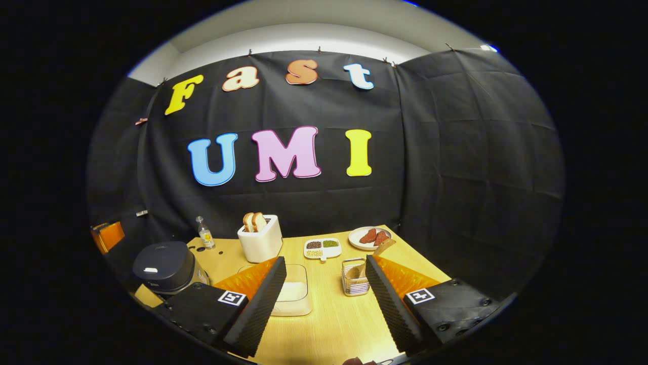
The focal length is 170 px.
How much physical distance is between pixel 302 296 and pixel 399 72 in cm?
183.0

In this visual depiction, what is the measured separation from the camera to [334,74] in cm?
84.3

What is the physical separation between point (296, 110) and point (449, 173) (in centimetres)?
100.6

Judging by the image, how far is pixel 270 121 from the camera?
767mm

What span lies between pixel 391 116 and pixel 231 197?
3.973ft

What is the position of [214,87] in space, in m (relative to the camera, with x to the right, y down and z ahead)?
(-0.670, -0.673, 0.613)

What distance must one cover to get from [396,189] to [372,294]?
2.849 ft

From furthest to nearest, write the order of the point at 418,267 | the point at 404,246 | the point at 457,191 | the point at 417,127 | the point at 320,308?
the point at 417,127
the point at 457,191
the point at 404,246
the point at 418,267
the point at 320,308

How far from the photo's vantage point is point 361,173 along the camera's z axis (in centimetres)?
97.1

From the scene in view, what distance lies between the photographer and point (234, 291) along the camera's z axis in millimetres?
68

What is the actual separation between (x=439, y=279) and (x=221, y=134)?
1.19 metres

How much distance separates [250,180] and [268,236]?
383 millimetres

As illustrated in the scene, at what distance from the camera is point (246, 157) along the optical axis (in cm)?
75.7

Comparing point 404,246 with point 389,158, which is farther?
point 389,158

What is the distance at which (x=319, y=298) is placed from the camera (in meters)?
0.37

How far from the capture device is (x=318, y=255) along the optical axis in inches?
23.54

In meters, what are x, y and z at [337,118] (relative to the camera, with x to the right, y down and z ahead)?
(0.073, -0.456, 0.889)

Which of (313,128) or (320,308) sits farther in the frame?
(313,128)

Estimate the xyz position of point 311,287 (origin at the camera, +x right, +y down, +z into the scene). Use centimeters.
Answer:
(-4.5, 36.3, 42.0)

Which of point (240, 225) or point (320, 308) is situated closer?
point (320, 308)

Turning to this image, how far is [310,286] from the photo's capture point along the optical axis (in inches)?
16.76

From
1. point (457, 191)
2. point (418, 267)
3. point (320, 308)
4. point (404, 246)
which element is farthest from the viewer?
point (457, 191)

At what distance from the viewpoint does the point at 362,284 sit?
358mm
